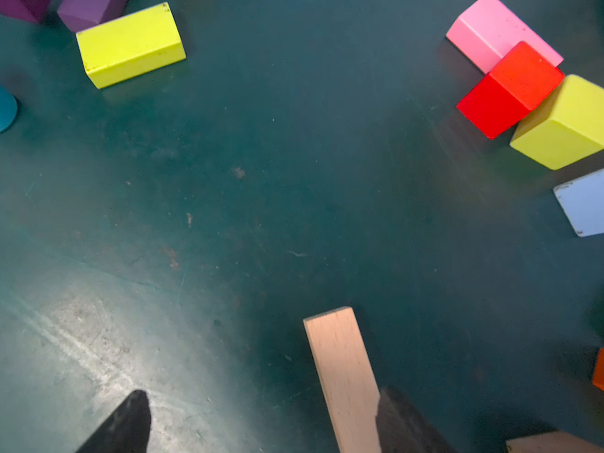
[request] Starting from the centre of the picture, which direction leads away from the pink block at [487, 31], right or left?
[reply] left
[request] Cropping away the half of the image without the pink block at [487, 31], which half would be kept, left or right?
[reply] right
